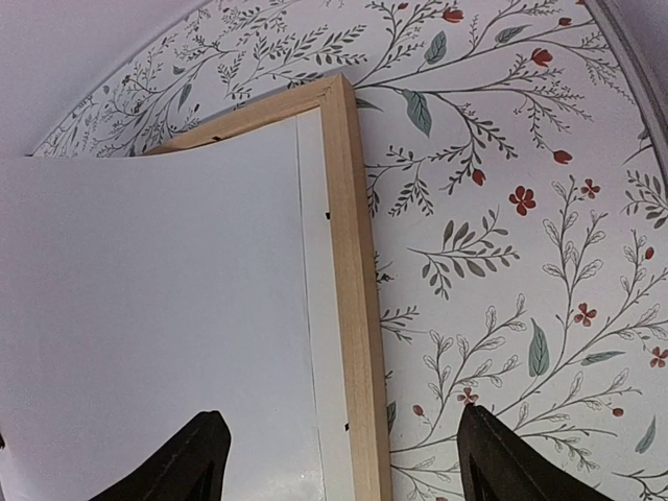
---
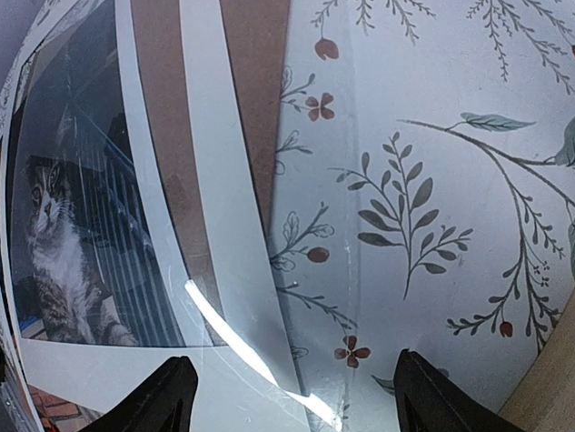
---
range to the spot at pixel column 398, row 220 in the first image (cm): 22.4
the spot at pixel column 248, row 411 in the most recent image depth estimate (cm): 11.6
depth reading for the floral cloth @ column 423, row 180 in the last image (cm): 9.9
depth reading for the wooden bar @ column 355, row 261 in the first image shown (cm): 20.7
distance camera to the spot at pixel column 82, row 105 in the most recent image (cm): 17.1
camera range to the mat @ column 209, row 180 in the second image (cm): 12.7
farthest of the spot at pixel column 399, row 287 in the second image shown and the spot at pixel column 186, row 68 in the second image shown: spot at pixel column 186, row 68 in the second image shown
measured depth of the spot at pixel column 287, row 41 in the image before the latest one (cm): 27.6
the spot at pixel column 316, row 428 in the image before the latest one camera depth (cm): 22.2
